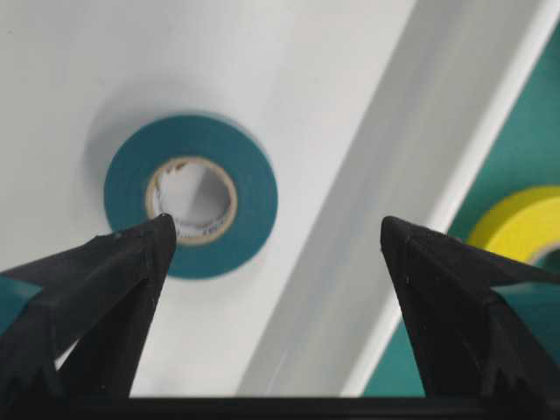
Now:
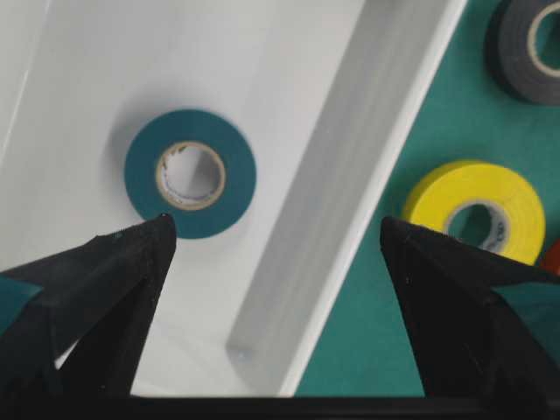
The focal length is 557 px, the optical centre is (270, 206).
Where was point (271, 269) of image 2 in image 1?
[292, 315]
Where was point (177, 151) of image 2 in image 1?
[174, 169]
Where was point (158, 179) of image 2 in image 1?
[149, 202]
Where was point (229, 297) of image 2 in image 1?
[238, 349]
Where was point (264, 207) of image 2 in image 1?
[285, 238]
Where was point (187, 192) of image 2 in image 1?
[187, 218]
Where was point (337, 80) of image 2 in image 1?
[383, 78]
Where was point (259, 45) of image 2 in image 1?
[283, 30]
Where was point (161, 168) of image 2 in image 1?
[153, 189]
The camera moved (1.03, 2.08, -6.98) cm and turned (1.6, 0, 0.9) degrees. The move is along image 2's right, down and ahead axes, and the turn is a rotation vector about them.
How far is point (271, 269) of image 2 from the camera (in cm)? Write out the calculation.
Match in image 1: (292, 315)
Lens distortion: small
With the camera's turn undone = (292, 315) rotated by (-1.6, 0, -0.9) degrees = (294, 331)
Disparity in y = 331 − 269 = 62 px
Pixels from centre = 331 − 206 = 125 px
Depth = (focal length × move down − pixels from centre × move ahead) ÷ disparity = (557 × 2.08 − 125 × (-6.98)) ÷ 62 = (1158.56 − (-872.5)) ÷ 62 = 2031.06 ÷ 62 = 32.8 cm
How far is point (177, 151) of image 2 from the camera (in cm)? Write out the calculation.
Match in image 1: (174, 169)
Lens distortion: small
With the camera's turn undone = (174, 169) rotated by (-1.6, 0, -0.9) degrees = (174, 186)
Disparity in y = 186 − 151 = 35 px
Pixels from centre = 186 − 206 = -20 px
Depth = (focal length × move down − pixels from centre × move ahead) ÷ disparity = (557 × 2.08 − (-20) × (-6.98)) ÷ 35 = (1158.56 − 139.6) ÷ 35 = 1018.96 ÷ 35 = 29.1 cm
